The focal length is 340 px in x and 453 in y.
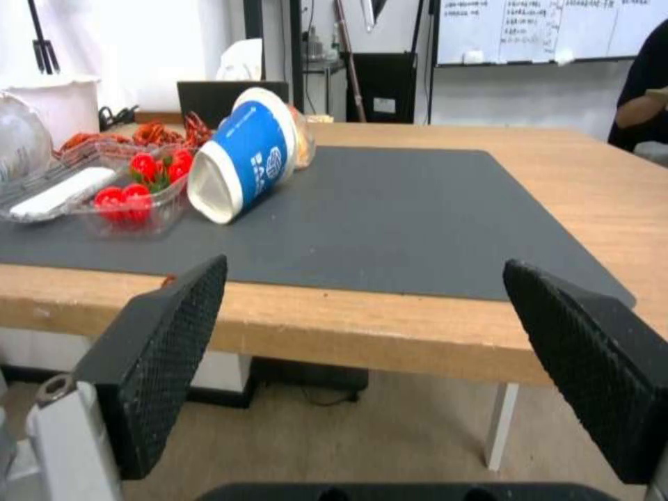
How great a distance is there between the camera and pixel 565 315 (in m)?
0.089

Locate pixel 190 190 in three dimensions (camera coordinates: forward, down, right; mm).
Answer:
(316, -44, -135)

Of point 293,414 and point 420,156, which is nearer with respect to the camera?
point 420,156

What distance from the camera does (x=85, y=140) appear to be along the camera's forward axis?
0.465 meters

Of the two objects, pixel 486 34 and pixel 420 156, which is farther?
pixel 486 34

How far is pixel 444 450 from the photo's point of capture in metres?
0.996

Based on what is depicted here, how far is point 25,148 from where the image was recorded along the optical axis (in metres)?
0.384

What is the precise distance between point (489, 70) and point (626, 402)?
9.335 ft

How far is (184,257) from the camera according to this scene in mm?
261

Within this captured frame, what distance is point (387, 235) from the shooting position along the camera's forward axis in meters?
0.280

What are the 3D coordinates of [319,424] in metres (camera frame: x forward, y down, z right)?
(1.065, 0.405, -0.048)

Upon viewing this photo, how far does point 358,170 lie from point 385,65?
7.502 feet

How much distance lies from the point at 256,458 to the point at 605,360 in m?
1.037

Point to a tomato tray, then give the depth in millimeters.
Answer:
[135, 185], 311 millimeters

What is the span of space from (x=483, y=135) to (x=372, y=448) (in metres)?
0.731

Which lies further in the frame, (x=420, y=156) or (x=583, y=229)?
(x=420, y=156)

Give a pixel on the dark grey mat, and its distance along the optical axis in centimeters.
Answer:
[390,208], 32.5 centimeters

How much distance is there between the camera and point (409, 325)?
0.188m

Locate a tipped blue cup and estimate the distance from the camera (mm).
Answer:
(239,164), 305 mm

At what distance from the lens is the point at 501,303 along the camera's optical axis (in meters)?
0.200
